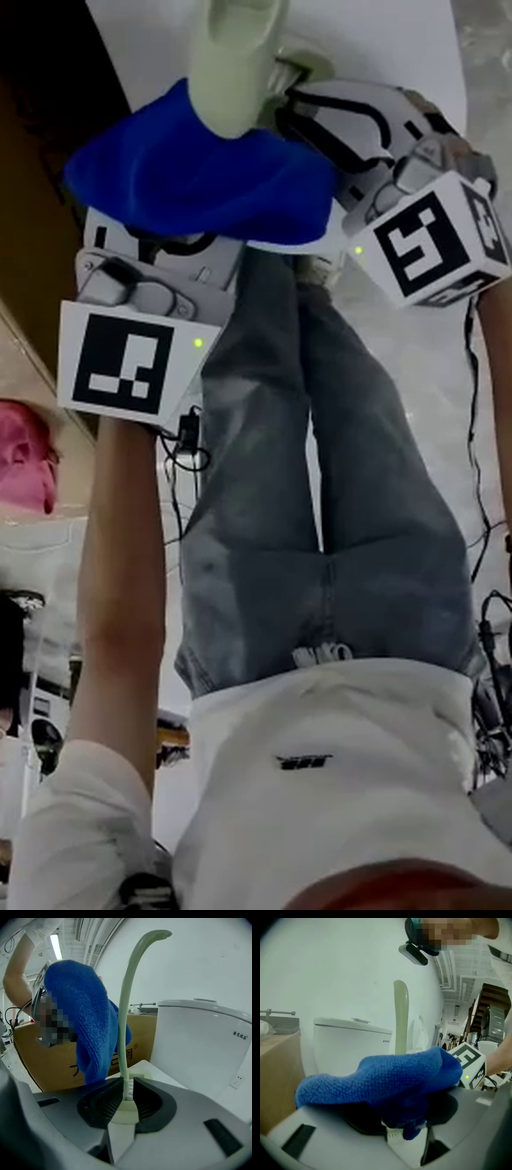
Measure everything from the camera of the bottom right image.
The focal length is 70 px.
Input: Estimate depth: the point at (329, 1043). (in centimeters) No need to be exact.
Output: It's 23 centimeters away.
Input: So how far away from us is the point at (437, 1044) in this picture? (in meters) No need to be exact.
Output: I'd estimate 2.01 meters.
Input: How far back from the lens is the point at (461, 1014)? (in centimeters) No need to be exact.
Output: About 291 centimeters.
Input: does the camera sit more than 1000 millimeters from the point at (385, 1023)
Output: no
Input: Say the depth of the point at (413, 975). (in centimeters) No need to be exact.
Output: The camera is 75 centimeters from the point at (413, 975).
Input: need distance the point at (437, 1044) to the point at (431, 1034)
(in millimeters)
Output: approx 469 millimeters
